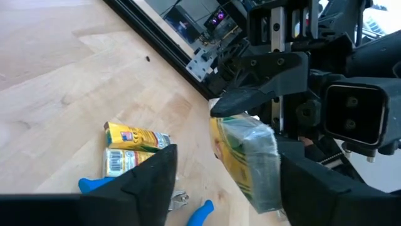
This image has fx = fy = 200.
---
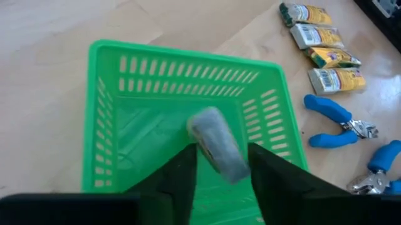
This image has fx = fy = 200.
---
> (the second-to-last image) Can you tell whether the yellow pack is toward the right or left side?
Left
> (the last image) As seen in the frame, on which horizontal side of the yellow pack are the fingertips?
Left
